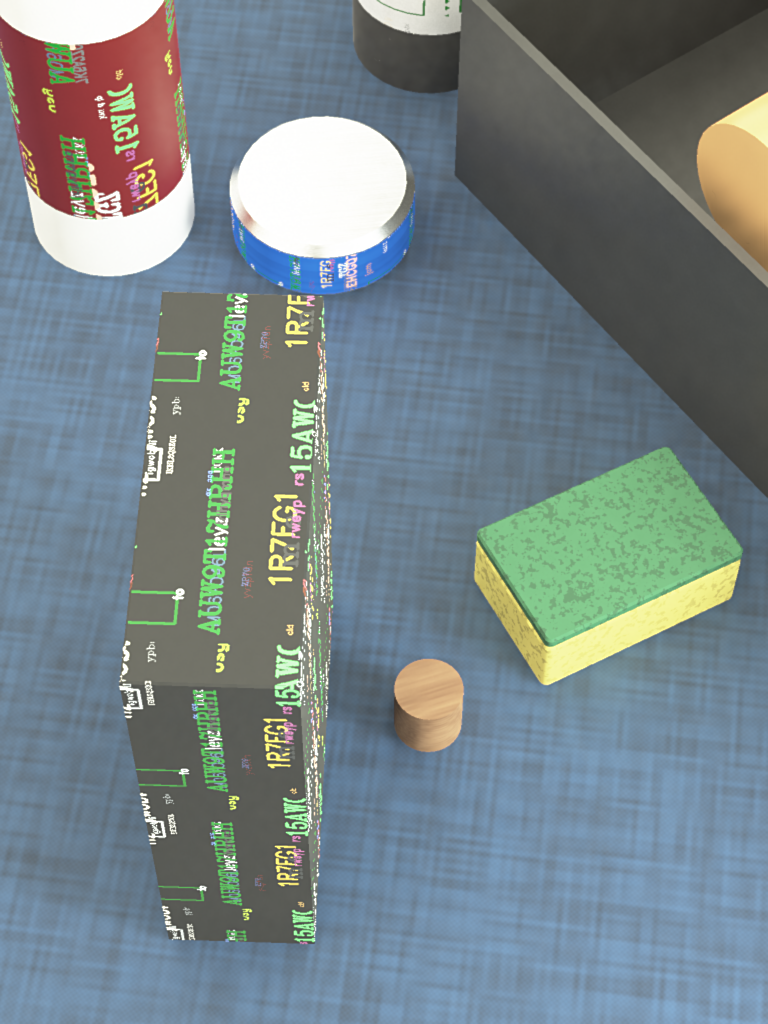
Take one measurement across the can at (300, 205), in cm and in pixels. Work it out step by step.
Physical span ≈ 8.3 cm
Edge pixels: (231, 205), (414, 205)
Apparent span = 414 - 231 = 183 px
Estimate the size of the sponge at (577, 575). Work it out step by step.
Physical span ≈ 10.0 cm
Edge pixels: (497, 614), (715, 511)
Apparent span = √((715 - 497)² + (614 - 511)²) = 241 px
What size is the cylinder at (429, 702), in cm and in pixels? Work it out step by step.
Physical span ≈ 3.8 cm
Edge pixels: (429, 659), (429, 751)
Apparent span = 751 - 659 = 92 px
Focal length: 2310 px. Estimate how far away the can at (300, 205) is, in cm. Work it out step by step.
Distance = focal length × physical span / apparent span = 2310 × 8.3 / 183 = 104.8 cm
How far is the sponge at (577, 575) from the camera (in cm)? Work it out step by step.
Distance = focal length × physical span / apparent span = 2310 × 10.0 / 241 = 95.9 cm
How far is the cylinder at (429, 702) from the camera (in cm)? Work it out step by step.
Distance = focal length × physical span / apparent span = 2310 × 3.8 / 92 = 95.4 cm
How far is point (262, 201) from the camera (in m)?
1.049
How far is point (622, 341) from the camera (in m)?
1.044
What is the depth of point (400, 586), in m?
0.979
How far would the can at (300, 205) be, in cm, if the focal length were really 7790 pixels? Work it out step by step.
Distance = focal length × physical span / apparent span = 7790 × 8.3 / 183 = 353.3 cm
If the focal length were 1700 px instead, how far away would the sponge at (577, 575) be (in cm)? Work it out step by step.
Distance = focal length × physical span / apparent span = 1700 × 10.0 / 241 = 70.5 cm
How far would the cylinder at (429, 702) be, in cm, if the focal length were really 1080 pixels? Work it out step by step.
Distance = focal length × physical span / apparent span = 1080 × 3.8 / 92 = 44.6 cm
